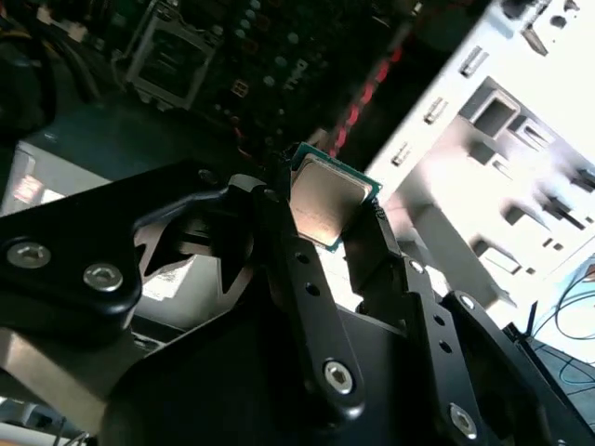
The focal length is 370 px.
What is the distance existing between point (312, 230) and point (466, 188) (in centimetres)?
26.4

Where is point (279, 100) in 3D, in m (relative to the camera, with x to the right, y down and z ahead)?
(-0.014, -0.098, 0.299)

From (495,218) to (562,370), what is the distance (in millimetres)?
2080

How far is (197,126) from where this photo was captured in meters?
0.297

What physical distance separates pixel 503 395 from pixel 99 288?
99mm

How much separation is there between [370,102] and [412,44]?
29 mm

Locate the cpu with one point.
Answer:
[327,199]

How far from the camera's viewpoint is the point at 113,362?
62mm

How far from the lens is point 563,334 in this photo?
61.99 inches

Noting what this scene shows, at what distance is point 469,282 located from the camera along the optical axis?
278 millimetres

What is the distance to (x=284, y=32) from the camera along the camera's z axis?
0.274 meters

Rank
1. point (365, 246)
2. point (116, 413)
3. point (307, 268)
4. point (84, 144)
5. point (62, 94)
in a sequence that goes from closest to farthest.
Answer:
point (116, 413) < point (307, 268) < point (365, 246) < point (84, 144) < point (62, 94)

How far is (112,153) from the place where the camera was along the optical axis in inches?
7.72

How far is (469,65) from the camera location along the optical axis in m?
0.143

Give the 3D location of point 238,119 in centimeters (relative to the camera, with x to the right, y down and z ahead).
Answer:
(-4.8, -8.4, 30.4)

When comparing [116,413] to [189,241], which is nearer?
[116,413]

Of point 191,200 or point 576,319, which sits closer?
point 191,200

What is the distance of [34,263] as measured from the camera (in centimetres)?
6.1
